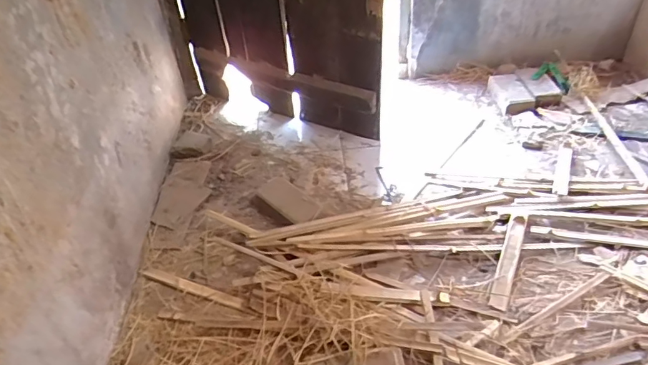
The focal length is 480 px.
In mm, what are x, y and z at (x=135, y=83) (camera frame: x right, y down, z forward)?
(-547, -286, 1382)

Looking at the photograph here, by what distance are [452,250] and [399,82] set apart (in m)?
1.007

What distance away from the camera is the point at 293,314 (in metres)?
1.112

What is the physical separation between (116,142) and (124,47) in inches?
11.64

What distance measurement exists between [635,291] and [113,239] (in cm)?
125.0

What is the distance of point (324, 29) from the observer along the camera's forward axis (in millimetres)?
1675

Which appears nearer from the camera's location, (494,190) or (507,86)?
(494,190)

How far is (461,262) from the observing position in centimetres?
122.1

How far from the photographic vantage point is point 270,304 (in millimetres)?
1124

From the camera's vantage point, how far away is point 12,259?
785 mm

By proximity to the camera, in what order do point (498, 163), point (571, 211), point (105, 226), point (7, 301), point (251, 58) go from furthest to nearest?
point (251, 58), point (498, 163), point (571, 211), point (105, 226), point (7, 301)

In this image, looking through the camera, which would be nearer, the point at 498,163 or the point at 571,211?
the point at 571,211

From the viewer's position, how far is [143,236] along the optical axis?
1.331 meters

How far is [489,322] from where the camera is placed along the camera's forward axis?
108.1cm

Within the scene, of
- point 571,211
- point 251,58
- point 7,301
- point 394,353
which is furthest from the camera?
point 251,58

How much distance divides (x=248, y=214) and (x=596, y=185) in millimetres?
1030

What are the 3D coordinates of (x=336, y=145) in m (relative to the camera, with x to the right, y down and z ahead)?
(0.042, -0.125, 1.635)

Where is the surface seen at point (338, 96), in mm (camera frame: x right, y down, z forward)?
(48, -293, 1631)

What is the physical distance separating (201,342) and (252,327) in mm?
118

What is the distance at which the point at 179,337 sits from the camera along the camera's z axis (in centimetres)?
109.1

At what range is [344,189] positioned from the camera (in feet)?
4.807

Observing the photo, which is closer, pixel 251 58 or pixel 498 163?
pixel 498 163

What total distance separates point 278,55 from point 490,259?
0.984m
